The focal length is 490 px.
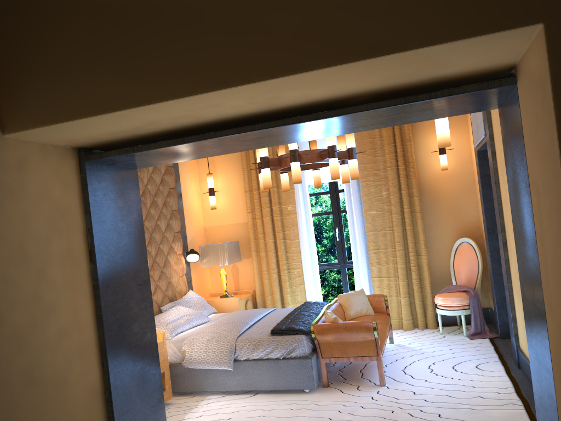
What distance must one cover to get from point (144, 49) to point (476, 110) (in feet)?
6.15

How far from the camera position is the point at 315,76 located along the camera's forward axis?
6.88 feet

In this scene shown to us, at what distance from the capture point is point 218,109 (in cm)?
247

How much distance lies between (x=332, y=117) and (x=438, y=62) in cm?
63

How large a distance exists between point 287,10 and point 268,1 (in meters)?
0.10

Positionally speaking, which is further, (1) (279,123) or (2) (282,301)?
(2) (282,301)

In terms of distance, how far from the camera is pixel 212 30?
2.14 m

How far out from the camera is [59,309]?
2.70 m

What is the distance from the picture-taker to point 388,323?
5490mm

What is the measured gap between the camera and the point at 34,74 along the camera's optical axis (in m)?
2.40

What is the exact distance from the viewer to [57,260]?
2.72 metres

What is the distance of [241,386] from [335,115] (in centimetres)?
307

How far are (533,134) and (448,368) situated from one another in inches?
126

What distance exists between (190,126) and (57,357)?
1.47 m

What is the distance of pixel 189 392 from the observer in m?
4.91

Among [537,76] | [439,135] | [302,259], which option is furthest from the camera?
[302,259]

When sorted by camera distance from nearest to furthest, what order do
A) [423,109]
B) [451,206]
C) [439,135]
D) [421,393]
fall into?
[423,109]
[439,135]
[421,393]
[451,206]

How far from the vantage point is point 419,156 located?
651 cm

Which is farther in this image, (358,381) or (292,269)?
(292,269)

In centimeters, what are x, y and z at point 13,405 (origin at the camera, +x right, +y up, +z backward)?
(-128, -89, -233)

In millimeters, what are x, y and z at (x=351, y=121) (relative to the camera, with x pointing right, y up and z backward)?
(402, 555, -2731)

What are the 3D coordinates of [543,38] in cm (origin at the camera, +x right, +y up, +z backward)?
(97, 67, -179)
